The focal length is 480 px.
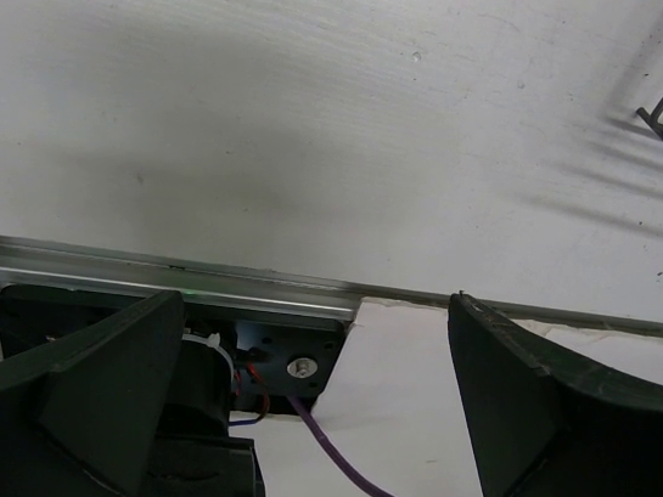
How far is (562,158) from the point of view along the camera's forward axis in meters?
0.252

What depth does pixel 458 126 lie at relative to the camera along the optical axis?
23.3 cm

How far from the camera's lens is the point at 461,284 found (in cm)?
30.0

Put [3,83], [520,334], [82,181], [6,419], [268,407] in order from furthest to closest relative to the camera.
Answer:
[268,407]
[82,181]
[3,83]
[520,334]
[6,419]

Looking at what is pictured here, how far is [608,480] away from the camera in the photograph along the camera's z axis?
0.208 ft

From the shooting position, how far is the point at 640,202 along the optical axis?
27.7 cm

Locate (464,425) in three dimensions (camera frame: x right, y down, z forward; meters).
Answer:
(0.111, 0.148, 0.396)

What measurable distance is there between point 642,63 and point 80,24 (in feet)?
0.817

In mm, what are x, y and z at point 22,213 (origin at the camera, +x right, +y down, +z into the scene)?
(-151, -17, 231)

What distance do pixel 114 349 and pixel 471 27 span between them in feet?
0.618

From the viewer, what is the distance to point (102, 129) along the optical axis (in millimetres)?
211

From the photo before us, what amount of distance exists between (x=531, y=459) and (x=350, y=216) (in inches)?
7.11

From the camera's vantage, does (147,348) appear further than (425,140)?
No

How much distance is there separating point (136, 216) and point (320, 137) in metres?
0.101

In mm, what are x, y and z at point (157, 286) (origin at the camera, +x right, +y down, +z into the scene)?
(-99, 21, 270)

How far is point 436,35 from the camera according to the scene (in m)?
0.205

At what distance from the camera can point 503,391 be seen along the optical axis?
102 mm

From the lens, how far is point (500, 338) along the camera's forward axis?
10.4 cm

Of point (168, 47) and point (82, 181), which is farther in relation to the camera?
point (82, 181)

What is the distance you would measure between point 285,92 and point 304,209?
0.205 feet

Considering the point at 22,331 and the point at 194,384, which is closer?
the point at 194,384

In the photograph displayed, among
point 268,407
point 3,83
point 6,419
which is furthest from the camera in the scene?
point 268,407

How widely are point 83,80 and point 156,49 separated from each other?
34mm
